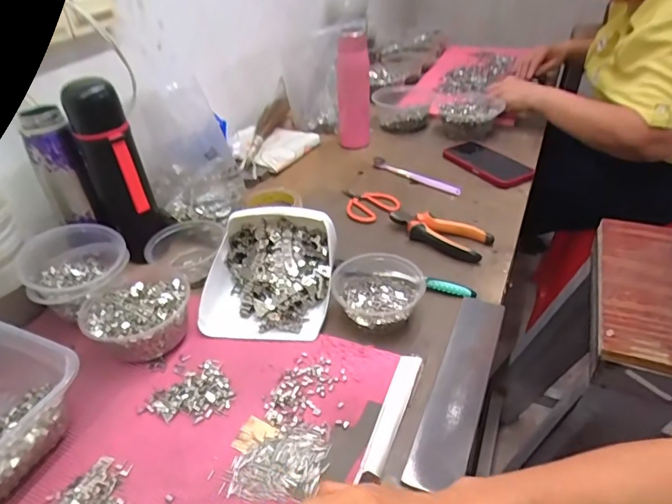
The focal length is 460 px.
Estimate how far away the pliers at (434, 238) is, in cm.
68.0
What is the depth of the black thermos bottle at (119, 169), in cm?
61.6
